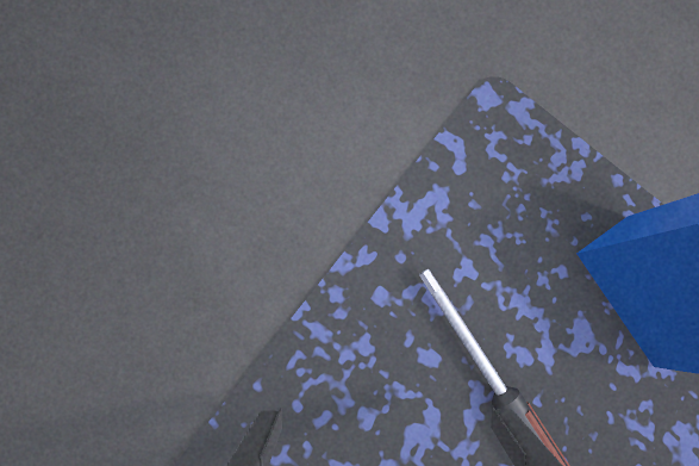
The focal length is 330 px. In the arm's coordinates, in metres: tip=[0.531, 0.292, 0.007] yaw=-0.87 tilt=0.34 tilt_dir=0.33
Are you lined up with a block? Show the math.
Block: pixel (681, 280)
Going straight down, the gripper lands at: (374, 400)
Error right in the image ≈ 0.114 m
Error up in the image ≈ 0.048 m
Image right, in the arm's axes = (cos(yaw), sin(yaw)) = (cos(-0.87), sin(-0.87)) = (0.645, -0.764)
Image up, in the arm's axes = (-sin(yaw), cos(yaw)) = (0.764, 0.645)
Move = error right × image right + error up × image up = 0.114 × (0.645, -0.764) + 0.048 × (0.764, 0.645) = (0.110, -0.056) m
Goal = tip + move = (0.531, 0.292) + (0.110, -0.056) = (0.641, 0.236) m
Distance to move = √(0.110² + (-0.056)²) = 0.123 m
Lined up (within 0.02 m)? 0.123 ≥ 0.02, so no
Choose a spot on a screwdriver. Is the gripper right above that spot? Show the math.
Screwdriver: pixel (501, 392)
Going straight down, the gripper lands at: (374, 400)
Error right in the image ≈ 0.053 m
Error up in the image ≈ 0.004 m
Image right, in the arm's axes = (cos(yaw), sin(yaw)) = (cos(-0.87), sin(-0.87)) = (0.645, -0.764)
Image up, in the arm's axes = (-sin(yaw), cos(yaw)) = (0.764, 0.645)
Move = error right × image right + error up × image up = 0.053 × (0.645, -0.764) + 0.004 × (0.764, 0.645) = (0.037, -0.038) m
Goal = tip + move = (0.531, 0.292) + (0.037, -0.038) = (0.568, 0.254) m
Distance to move = √(0.037² + (-0.038)²) = 0.053 m
Lined up (within 0.02 m)? 0.053 ≥ 0.02, so no
